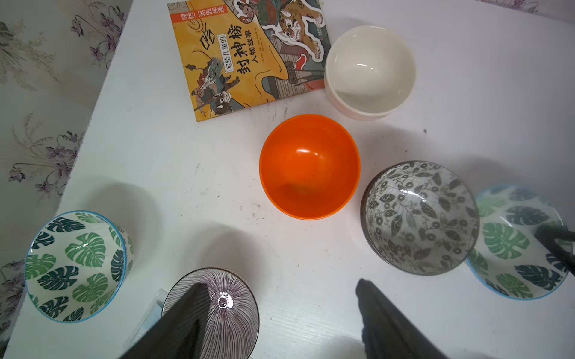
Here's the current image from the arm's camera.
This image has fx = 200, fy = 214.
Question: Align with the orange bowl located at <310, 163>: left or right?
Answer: Right.

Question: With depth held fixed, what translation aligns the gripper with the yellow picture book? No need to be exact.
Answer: Left: 46mm, then up: 114mm.

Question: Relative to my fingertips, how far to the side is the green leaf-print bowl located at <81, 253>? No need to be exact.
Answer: Left: 283mm.

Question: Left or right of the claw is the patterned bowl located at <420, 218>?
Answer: Right.

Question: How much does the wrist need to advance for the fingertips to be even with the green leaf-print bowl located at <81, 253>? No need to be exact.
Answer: 144mm.

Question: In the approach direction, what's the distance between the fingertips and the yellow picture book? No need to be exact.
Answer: 304mm.

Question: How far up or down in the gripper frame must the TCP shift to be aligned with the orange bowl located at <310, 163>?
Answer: Down: 22mm.

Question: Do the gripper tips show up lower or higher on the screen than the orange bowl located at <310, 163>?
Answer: Lower.

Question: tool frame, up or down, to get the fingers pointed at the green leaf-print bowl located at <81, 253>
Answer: Down.

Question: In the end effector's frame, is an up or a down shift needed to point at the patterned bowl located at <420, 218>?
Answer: Down.

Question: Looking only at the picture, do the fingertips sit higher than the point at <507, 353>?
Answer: Yes.

